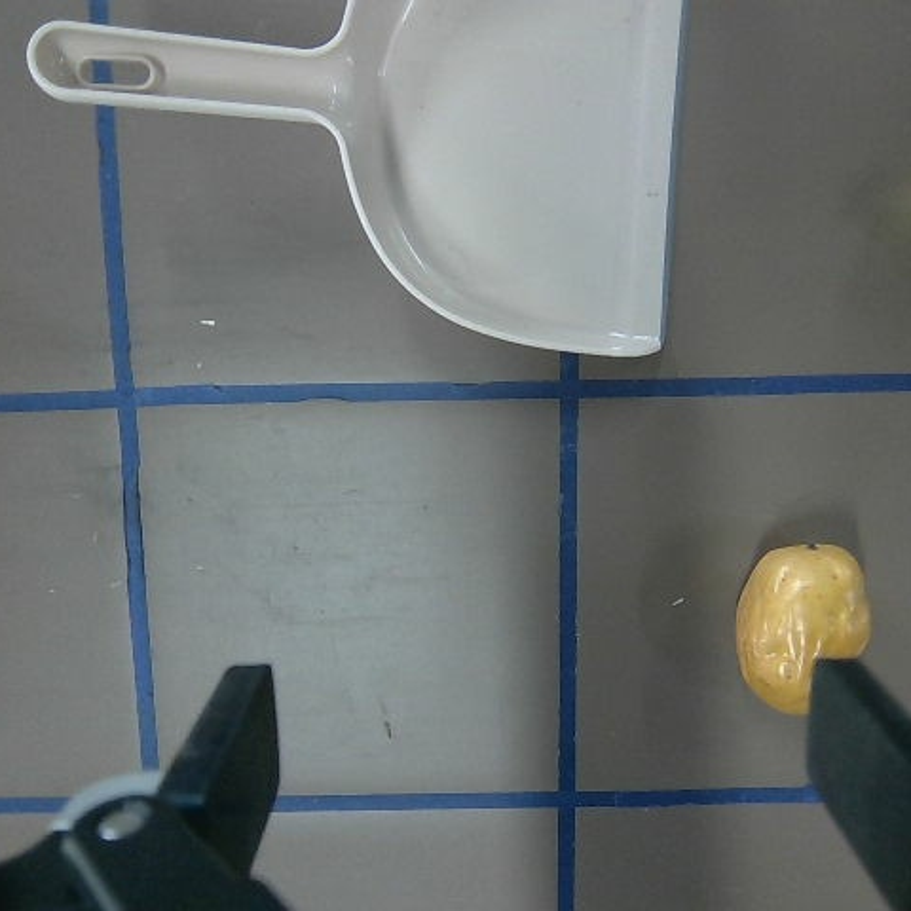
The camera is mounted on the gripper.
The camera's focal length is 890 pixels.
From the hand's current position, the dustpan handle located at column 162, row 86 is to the left.
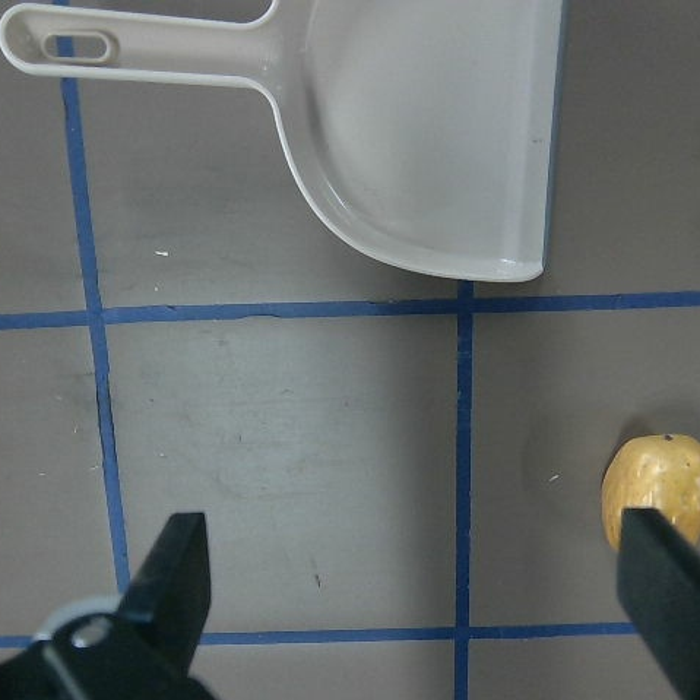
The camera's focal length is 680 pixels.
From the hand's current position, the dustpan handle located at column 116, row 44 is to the left.
